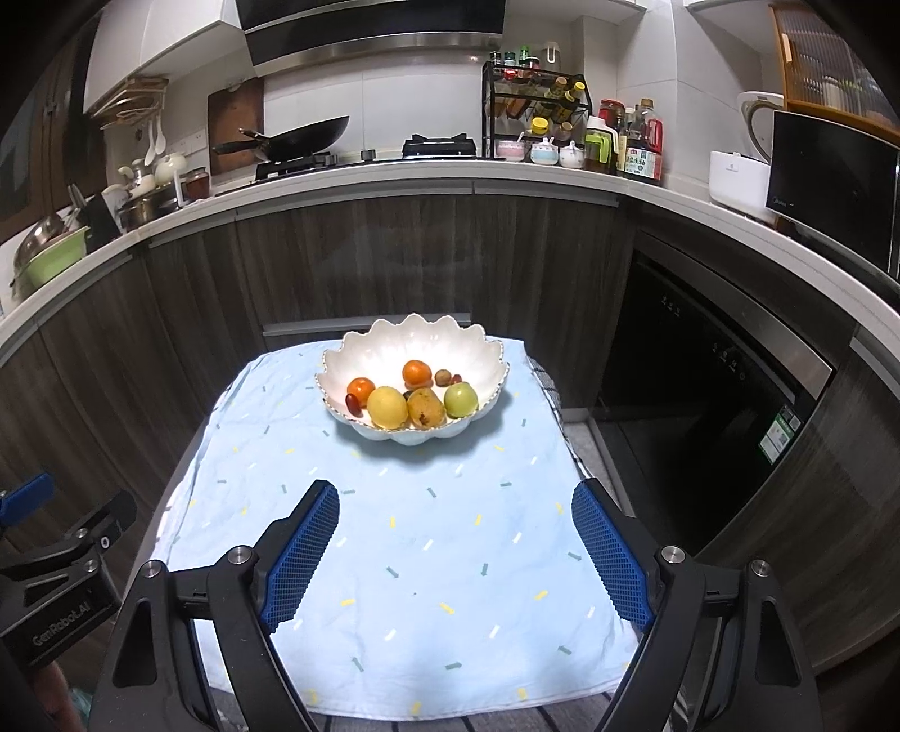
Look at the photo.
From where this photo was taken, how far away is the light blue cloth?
33.1 cm.
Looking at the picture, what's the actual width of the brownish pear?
5.0 cm.
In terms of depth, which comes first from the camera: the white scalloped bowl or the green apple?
The green apple.
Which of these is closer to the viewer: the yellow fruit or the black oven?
The yellow fruit.
